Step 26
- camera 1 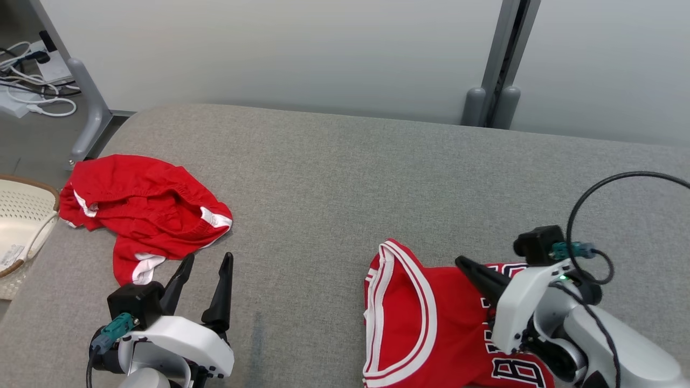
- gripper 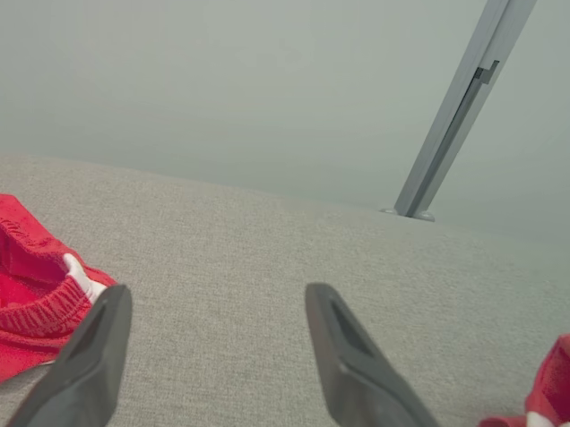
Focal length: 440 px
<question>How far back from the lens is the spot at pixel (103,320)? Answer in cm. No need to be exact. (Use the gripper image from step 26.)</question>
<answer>8 cm</answer>
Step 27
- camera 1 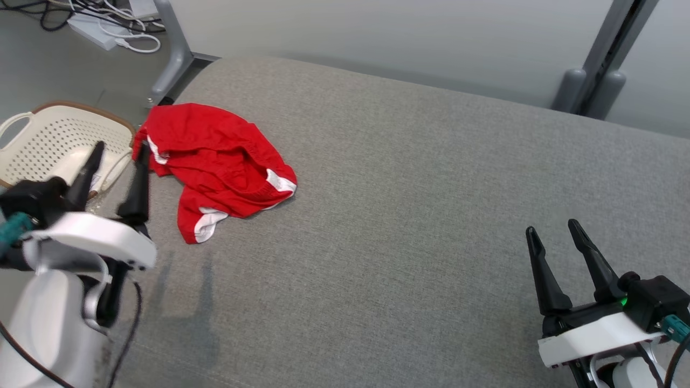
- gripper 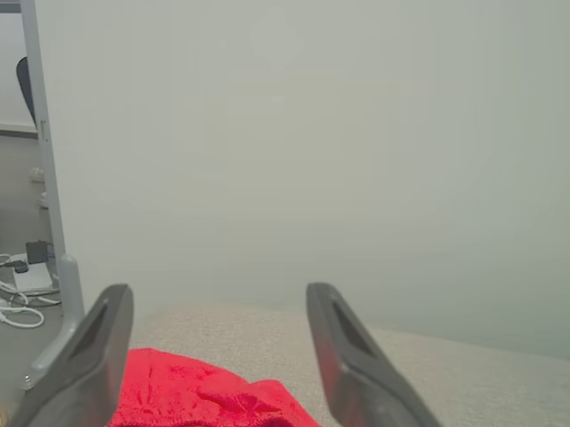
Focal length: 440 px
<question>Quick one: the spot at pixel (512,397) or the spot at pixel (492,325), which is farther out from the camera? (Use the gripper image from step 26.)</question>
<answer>The spot at pixel (492,325)</answer>
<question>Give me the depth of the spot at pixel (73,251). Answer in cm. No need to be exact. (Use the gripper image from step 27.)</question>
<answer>87 cm</answer>
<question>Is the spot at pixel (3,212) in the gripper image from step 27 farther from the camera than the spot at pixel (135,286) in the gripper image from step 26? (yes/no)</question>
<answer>Yes</answer>
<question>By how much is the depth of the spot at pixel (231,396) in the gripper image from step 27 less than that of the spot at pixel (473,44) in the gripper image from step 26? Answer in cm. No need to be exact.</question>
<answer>37 cm</answer>
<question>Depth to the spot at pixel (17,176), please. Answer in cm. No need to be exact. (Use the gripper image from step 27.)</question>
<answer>216 cm</answer>
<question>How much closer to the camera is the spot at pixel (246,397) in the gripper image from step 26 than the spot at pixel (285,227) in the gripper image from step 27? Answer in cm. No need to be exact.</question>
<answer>54 cm</answer>
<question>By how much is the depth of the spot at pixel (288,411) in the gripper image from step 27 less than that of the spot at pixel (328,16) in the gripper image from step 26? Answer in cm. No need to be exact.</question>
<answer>34 cm</answer>
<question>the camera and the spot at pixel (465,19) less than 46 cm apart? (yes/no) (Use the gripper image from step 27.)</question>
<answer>No</answer>
